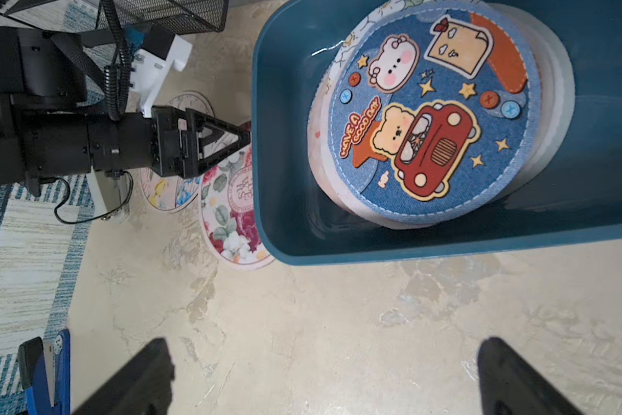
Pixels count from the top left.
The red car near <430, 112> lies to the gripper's right.
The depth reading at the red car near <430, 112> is 29.2cm.
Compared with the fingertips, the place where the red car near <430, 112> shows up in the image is higher.
